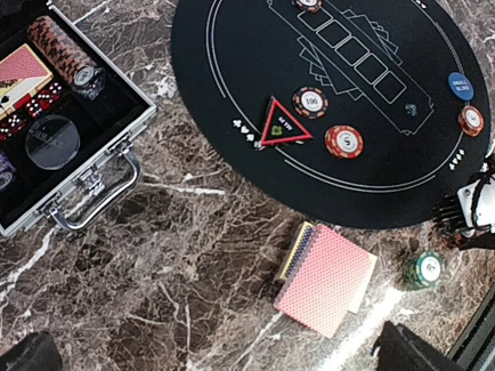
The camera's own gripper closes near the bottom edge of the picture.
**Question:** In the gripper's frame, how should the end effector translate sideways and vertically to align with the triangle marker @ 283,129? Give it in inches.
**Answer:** Shift 3.1 inches to the right and 2.8 inches down.

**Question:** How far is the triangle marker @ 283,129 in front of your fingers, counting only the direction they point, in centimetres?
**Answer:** Estimated 34.5 centimetres.

